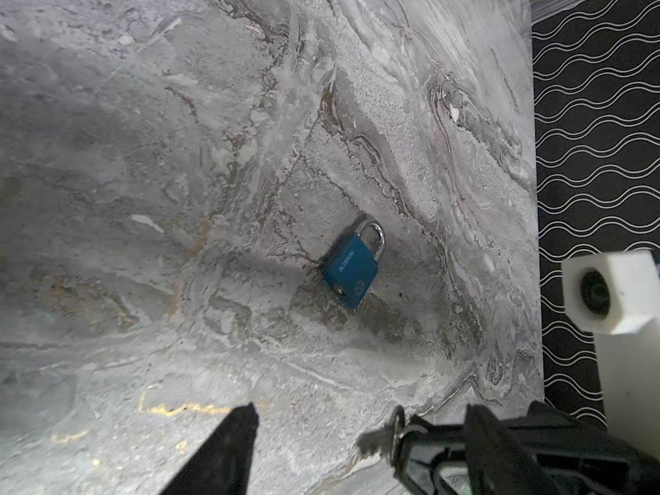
Prompt: Report the depth value at the blue padlock at (352, 270).
[1] 0.08 meters
[2] 0.39 meters
[3] 0.14 meters
[4] 0.23 meters
Response: 4

Prompt: What's the depth of the surface at (99, 361) in this frame?
[1] 0.15 meters
[2] 0.33 meters
Response: 1

Prompt: Given 0.14 meters, is the surface at (194, 33) nearer the camera than that?
[1] No
[2] Yes
Response: 1

Prompt: What's the camera's distance to the surface at (49, 151)?
[1] 0.14 meters
[2] 0.05 meters
[3] 0.09 meters
[4] 0.03 meters
Response: 1

Prompt: How far is the surface at (37, 215) from where the picture was taken?
[1] 0.37 meters
[2] 0.14 meters
[3] 0.23 meters
Response: 2

